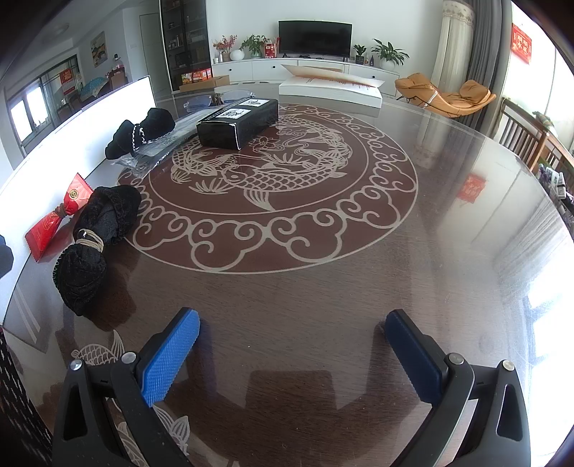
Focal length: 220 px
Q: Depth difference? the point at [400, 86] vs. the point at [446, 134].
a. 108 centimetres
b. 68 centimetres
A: a
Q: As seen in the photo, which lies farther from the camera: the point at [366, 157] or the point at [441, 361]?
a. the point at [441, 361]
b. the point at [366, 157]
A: b
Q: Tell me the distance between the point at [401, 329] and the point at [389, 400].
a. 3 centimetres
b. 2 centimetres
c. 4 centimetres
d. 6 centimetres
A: c
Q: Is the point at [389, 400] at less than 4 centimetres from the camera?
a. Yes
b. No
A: b
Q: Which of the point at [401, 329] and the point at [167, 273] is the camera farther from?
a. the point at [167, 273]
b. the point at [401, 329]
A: a
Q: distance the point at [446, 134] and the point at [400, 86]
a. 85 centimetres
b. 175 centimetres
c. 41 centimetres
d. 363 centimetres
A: b
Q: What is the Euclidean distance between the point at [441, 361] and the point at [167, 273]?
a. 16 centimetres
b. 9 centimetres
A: a
